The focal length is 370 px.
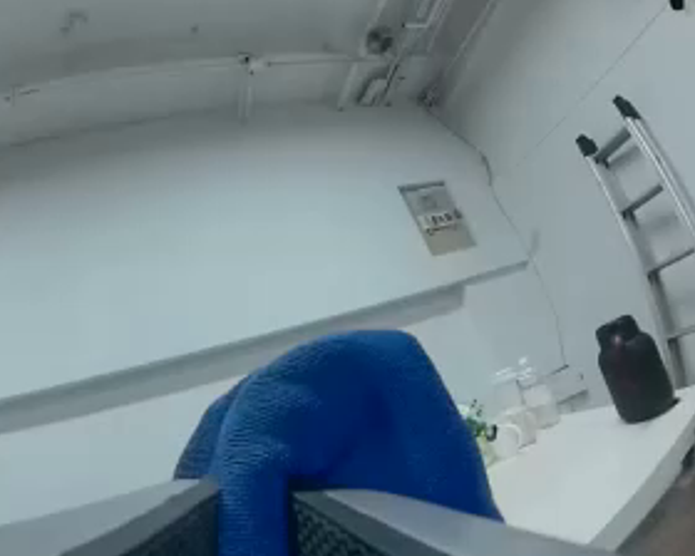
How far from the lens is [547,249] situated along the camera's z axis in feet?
8.816

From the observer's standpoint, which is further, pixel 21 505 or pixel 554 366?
pixel 554 366

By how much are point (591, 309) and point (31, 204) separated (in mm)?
3645

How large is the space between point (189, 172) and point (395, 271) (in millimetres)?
1419

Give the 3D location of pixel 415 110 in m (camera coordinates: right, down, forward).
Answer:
(0.605, -1.398, 3.111)

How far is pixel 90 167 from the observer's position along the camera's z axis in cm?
194.6

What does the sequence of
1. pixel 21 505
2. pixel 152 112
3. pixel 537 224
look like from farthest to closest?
pixel 537 224
pixel 152 112
pixel 21 505

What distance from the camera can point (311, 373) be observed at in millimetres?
106

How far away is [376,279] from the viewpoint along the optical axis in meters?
2.275

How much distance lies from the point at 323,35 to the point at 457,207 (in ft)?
5.090

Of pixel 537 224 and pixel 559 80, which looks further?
pixel 537 224

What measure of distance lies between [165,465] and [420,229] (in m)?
2.118

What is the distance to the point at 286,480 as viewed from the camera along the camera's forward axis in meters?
0.091

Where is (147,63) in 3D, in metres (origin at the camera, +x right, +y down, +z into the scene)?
(-1.193, -1.403, 1.990)

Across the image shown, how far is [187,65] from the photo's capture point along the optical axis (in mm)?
1983

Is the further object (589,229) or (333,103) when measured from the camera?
(333,103)

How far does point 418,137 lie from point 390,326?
5.113 ft

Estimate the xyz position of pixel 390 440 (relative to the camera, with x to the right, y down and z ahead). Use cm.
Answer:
(1.4, 4.8, 10.9)

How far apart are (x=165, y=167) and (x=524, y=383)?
219.0 centimetres

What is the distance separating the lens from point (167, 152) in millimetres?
2167

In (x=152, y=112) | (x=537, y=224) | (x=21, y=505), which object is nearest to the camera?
(x=21, y=505)

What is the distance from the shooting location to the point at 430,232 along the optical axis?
2.596 meters

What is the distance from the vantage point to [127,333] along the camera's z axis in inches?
65.11
